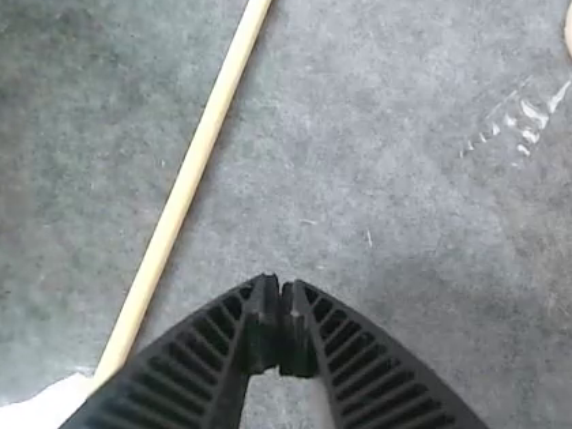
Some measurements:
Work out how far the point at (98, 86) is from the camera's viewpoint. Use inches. I'd estimate 7.0 in.
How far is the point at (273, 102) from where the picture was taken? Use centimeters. Looks like 17.3 cm.
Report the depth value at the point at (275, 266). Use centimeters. Around 16.6 cm.
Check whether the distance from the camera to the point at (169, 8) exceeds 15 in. no
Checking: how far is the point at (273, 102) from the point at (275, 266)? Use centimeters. I get 4.6 cm.
